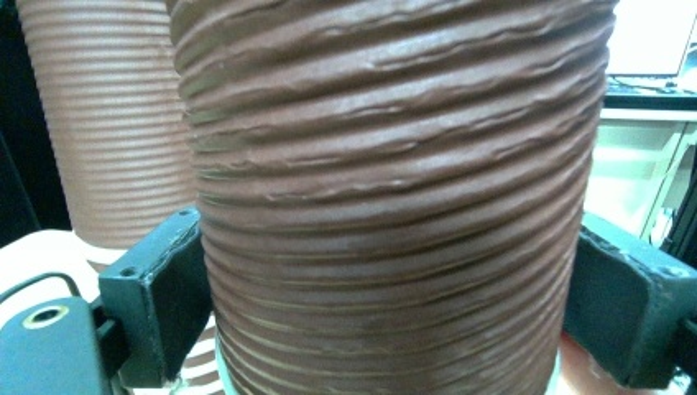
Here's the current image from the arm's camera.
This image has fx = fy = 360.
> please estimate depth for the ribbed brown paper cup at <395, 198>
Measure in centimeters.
4.7 cm
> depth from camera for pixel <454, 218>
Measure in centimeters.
4.9 cm
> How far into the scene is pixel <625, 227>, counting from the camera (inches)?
59.6 in
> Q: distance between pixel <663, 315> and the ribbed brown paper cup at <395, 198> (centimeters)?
5.9 cm
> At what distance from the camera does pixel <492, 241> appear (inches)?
2.0 in
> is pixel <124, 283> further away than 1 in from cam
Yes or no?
Yes
